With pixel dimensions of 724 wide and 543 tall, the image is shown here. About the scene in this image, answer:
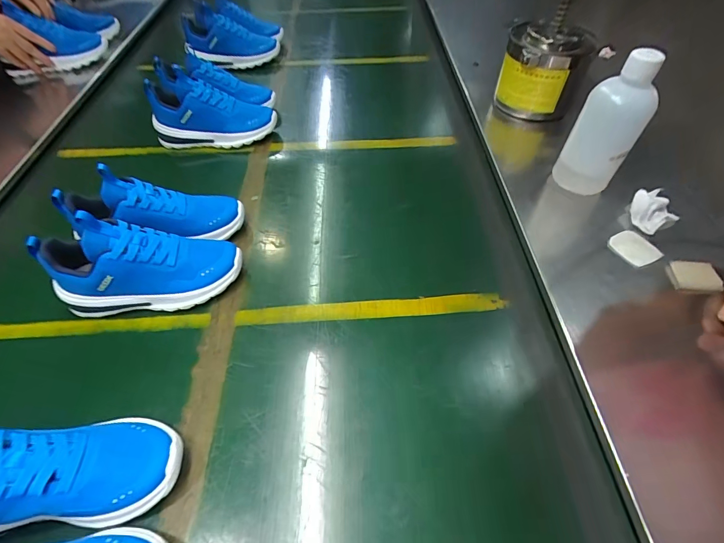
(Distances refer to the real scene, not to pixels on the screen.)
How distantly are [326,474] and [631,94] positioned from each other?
553 millimetres

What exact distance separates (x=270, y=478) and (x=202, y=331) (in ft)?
0.614

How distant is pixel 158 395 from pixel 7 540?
0.150 meters

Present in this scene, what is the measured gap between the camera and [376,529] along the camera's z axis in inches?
12.44

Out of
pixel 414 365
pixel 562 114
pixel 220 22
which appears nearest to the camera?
pixel 414 365

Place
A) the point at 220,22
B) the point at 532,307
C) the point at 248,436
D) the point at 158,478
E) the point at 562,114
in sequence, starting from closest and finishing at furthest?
the point at 158,478 → the point at 248,436 → the point at 532,307 → the point at 562,114 → the point at 220,22

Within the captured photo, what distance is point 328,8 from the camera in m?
1.435

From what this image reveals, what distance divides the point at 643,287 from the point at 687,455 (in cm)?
19.3

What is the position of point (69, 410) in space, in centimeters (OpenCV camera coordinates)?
(-31.2, 14.7, 39.1)

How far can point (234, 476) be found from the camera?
0.343 m

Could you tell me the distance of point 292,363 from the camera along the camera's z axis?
41.2 centimetres

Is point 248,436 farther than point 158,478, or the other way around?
point 248,436

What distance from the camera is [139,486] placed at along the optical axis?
308 millimetres

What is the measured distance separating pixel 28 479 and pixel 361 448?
265 mm

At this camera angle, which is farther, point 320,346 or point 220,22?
point 220,22

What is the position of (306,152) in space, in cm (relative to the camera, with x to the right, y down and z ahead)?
(-10.3, -21.8, 67.4)

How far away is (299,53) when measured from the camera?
1010 millimetres

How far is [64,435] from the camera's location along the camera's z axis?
0.308 meters

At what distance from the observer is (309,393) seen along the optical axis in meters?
0.391

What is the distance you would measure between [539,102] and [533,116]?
3.0 cm

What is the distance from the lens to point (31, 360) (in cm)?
41.9

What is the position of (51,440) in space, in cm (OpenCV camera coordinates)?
(-25.4, 13.9, 30.1)
